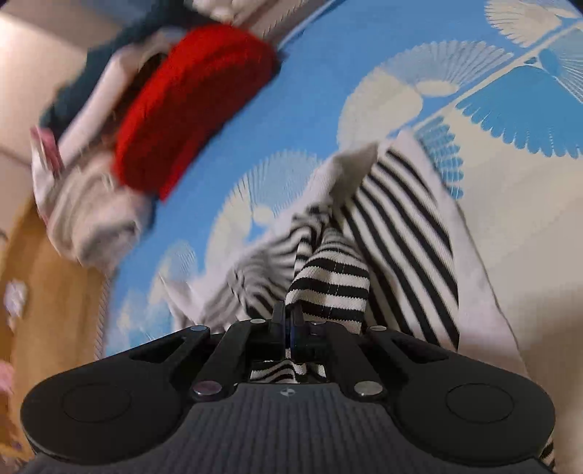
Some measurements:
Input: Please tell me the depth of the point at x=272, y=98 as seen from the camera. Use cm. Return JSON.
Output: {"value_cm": 57.3}
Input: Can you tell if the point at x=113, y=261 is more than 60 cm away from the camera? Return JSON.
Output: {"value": true}
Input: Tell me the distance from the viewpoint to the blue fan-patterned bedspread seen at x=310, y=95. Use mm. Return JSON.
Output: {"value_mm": 456}
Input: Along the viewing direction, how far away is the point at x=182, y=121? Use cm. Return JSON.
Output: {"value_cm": 66.1}
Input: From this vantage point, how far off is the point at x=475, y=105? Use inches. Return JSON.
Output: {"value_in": 8.5}
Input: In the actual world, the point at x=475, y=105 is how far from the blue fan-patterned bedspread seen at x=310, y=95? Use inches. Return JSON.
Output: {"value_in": 12.3}
